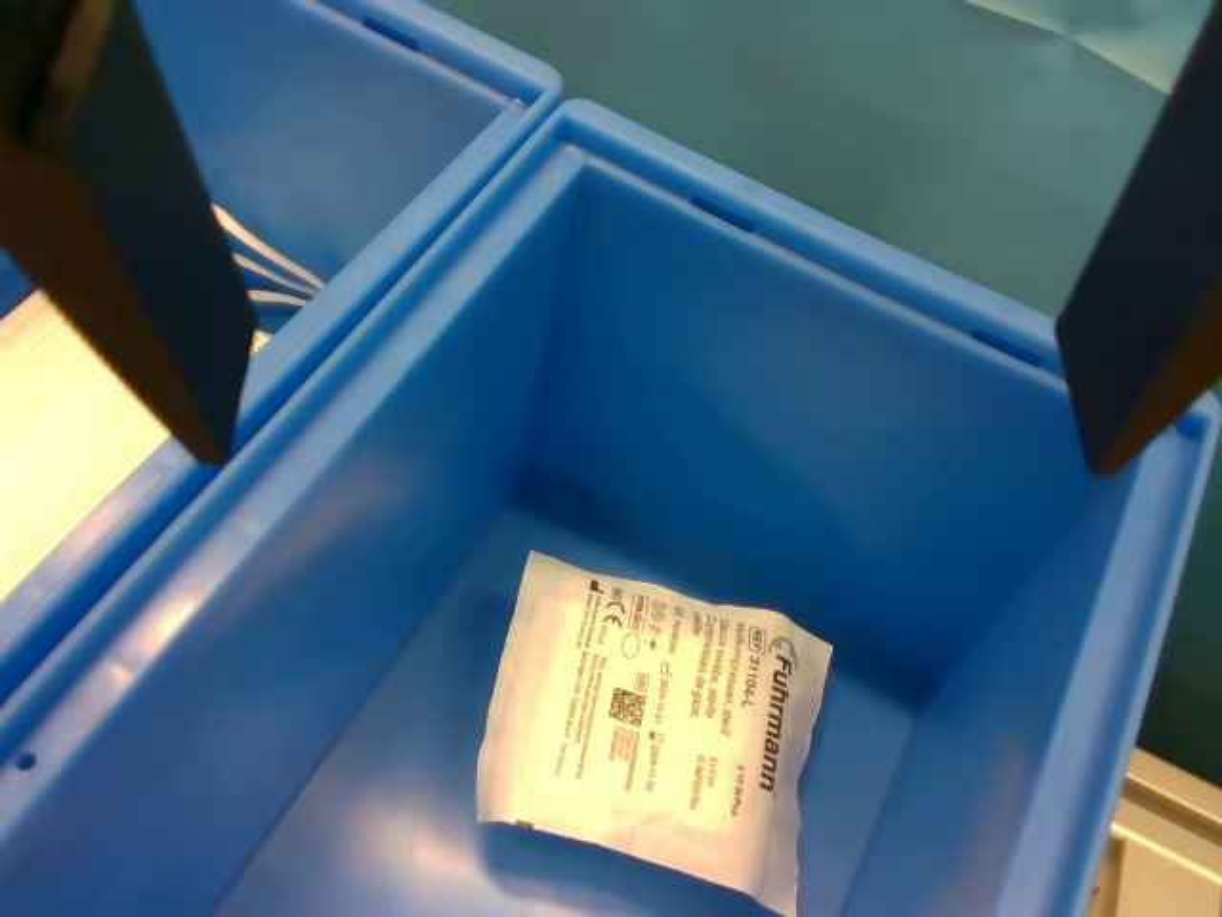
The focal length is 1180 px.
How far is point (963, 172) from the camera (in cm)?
34.4
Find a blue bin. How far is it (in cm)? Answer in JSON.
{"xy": [646, 371], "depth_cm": 30.2}
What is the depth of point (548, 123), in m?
0.26
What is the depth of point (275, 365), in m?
0.20
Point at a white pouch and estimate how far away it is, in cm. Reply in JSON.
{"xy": [652, 717], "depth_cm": 28.5}
